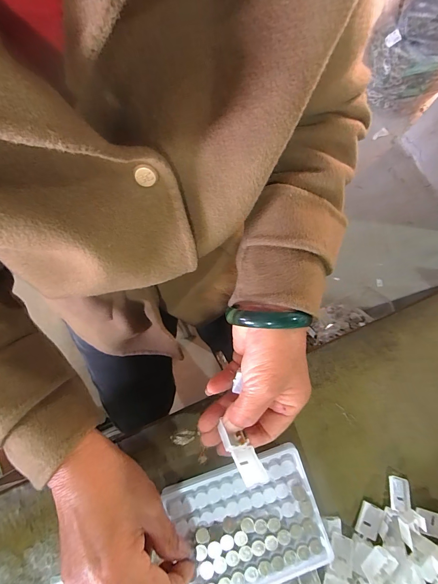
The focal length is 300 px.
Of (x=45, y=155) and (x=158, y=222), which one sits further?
(x=158, y=222)

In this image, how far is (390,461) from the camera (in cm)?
28.5

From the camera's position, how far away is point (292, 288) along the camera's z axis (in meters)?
0.23

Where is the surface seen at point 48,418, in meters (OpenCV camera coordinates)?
(-0.129, 0.096, 0.227)

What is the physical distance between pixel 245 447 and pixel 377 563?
145mm

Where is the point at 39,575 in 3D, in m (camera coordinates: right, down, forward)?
(-0.156, 0.247, 0.261)

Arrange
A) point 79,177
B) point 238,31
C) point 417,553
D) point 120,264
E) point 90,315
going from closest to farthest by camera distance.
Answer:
point 238,31
point 79,177
point 120,264
point 417,553
point 90,315

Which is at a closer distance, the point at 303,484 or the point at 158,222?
the point at 158,222

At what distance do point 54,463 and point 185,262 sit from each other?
0.17m

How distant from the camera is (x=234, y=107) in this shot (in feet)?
0.60

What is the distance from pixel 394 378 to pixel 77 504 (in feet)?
0.97

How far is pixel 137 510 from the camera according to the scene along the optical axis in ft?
0.71

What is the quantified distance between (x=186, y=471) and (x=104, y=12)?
0.32 m

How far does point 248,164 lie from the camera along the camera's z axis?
0.652 ft

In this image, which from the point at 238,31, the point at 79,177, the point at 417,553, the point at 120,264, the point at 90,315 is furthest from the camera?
the point at 90,315

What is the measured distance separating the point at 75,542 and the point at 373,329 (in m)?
0.31

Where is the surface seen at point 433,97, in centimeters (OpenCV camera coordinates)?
(77.7, -70.5, 108.6)

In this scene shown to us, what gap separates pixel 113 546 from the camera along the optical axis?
198mm

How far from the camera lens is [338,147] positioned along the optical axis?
10.26 inches

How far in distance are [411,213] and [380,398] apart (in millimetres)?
1087

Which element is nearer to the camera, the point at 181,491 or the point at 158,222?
the point at 158,222

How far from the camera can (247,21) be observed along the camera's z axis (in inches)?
6.11

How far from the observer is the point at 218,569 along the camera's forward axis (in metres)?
0.24
